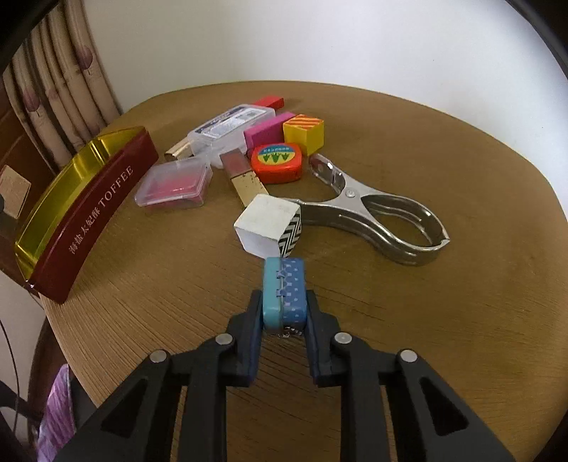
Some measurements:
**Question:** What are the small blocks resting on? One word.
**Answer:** Table

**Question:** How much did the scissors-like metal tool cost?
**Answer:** I can't tell the metal tool's price from the photo.

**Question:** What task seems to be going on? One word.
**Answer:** Grasping

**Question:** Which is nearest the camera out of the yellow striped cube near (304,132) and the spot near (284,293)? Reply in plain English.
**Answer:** The spot near (284,293) is closest.

